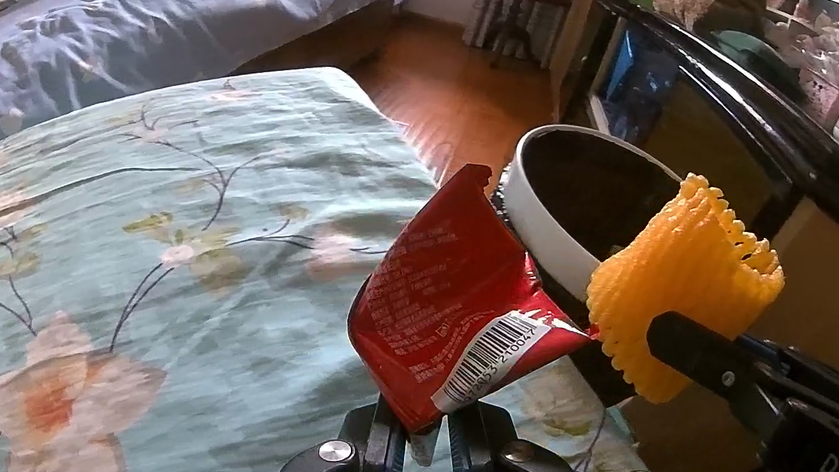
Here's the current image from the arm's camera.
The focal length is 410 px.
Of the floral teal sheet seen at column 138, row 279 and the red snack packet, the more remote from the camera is the floral teal sheet.
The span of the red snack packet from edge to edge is 0.05 m.
